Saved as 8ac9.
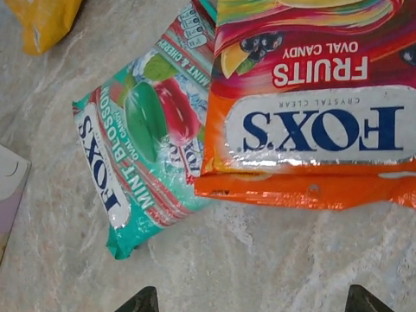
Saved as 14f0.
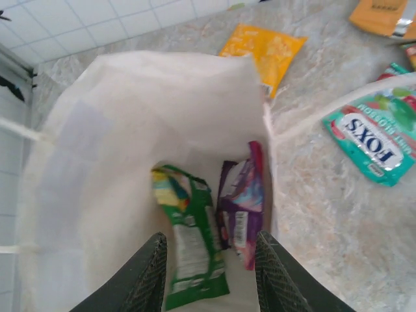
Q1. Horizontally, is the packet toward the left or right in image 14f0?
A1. Right

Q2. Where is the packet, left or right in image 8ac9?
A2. Right

